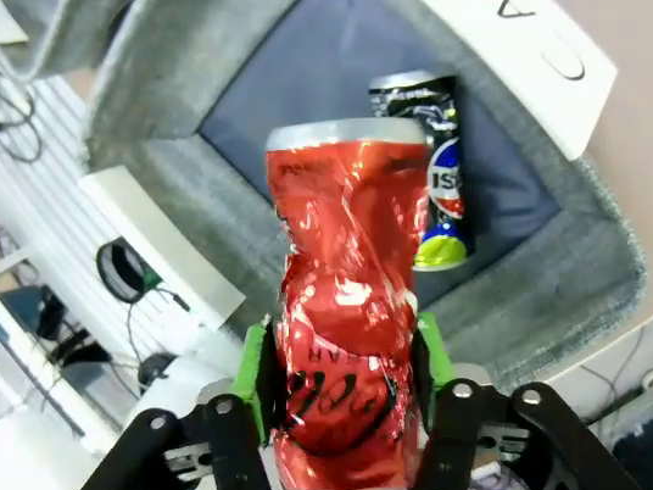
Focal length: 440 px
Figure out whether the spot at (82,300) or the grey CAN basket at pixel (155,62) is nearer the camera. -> grey CAN basket at pixel (155,62)
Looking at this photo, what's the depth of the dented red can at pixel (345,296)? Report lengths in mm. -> 123
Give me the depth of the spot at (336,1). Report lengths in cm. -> 24.6
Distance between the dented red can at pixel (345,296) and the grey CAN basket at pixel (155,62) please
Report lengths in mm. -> 217
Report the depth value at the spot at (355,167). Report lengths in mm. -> 115
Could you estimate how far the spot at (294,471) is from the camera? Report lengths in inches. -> 5.0
